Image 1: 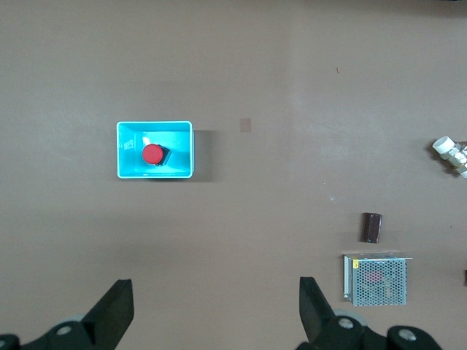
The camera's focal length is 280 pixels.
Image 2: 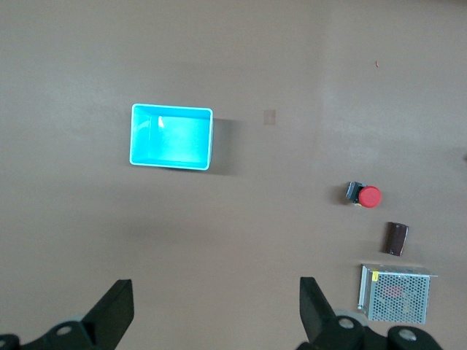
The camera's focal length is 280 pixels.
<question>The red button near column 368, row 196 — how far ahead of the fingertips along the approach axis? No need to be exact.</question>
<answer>~33 cm</answer>
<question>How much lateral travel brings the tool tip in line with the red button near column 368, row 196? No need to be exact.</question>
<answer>right by 24 cm</answer>
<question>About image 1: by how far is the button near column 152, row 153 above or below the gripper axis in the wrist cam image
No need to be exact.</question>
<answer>up by 8 cm</answer>
